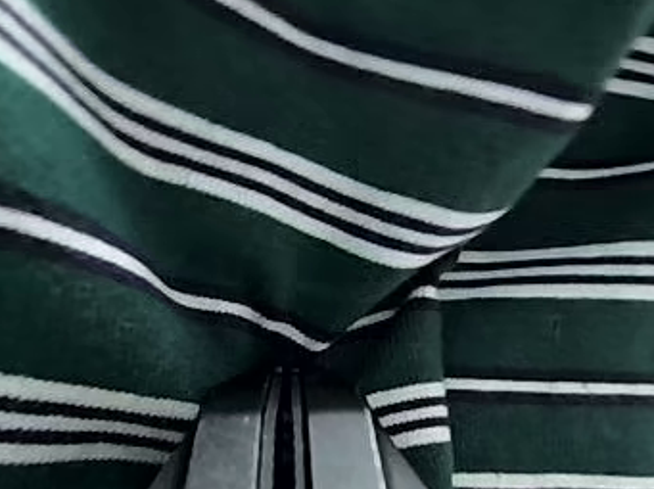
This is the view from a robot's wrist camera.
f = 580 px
<question>Report the depth value at the surface at (309, 194). Answer in metres.</question>
<answer>0.088m</answer>
<question>How far away from the viewer does the surface at (490, 319) sit, in metres?</question>
<answer>0.104m</answer>
<question>What's the depth to the surface at (204, 79), in metres?</question>
<answer>0.082m</answer>
<question>Any idea how far the surface at (488, 185) is from the surface at (610, 25), in metres?</question>
<answer>0.024m</answer>
<question>I'd like the distance from the camera to the surface at (610, 25). Answer in metres.</question>
<answer>0.083m</answer>
